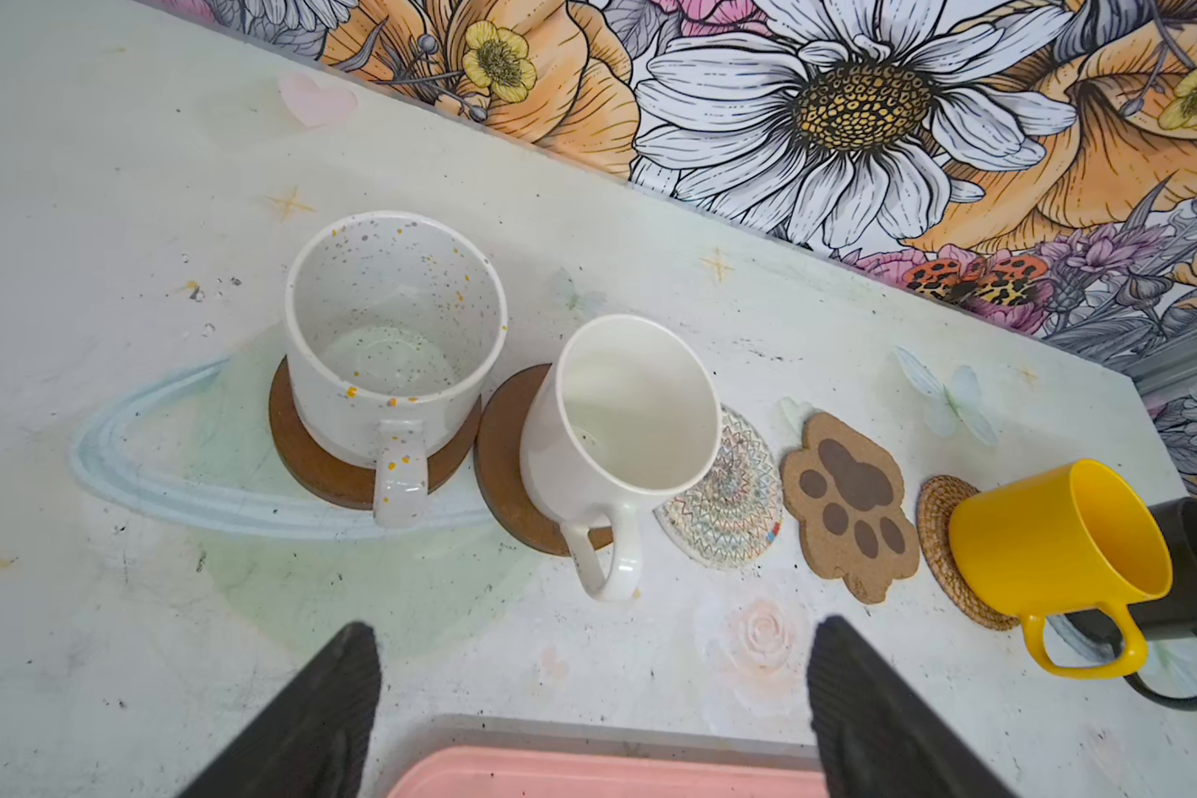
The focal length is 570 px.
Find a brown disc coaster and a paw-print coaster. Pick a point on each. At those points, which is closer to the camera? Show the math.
Brown disc coaster: pixel (503, 489), depth ≈ 31.5 cm
Paw-print coaster: pixel (840, 475), depth ≈ 42.2 cm
Comparison: 31.5 < 42.2
Closer: brown disc coaster
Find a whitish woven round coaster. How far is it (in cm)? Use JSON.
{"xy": [722, 521], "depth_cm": 36.4}
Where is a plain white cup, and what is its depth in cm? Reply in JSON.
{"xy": [632, 380], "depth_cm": 30.0}
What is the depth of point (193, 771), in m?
0.225
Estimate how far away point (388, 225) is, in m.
0.258
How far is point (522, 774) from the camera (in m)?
0.262
